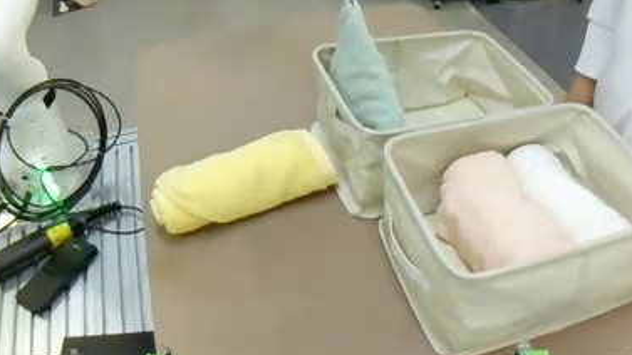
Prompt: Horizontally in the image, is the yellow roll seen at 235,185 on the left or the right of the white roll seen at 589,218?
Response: left

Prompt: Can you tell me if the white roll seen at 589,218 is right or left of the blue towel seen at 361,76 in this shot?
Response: right

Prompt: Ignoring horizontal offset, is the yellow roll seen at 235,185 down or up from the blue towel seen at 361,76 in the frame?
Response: down

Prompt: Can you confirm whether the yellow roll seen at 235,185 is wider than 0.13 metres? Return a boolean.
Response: False

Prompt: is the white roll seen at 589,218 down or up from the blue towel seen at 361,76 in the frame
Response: down

